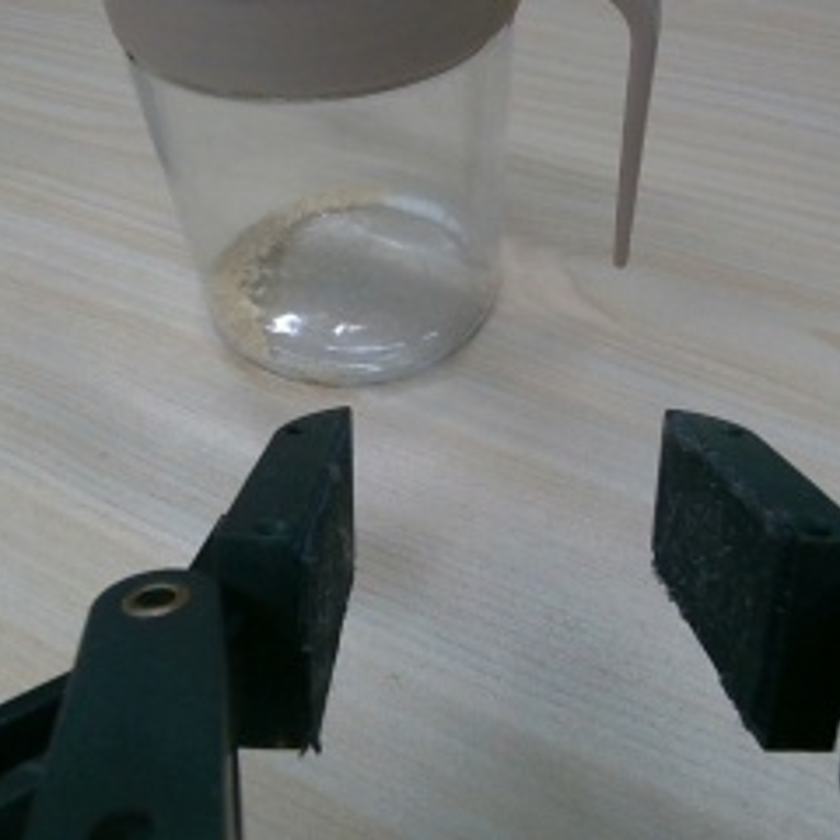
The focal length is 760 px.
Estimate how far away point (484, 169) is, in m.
0.17
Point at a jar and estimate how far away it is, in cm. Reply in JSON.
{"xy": [334, 194], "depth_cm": 14.9}
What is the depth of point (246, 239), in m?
0.16
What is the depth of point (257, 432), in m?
0.18
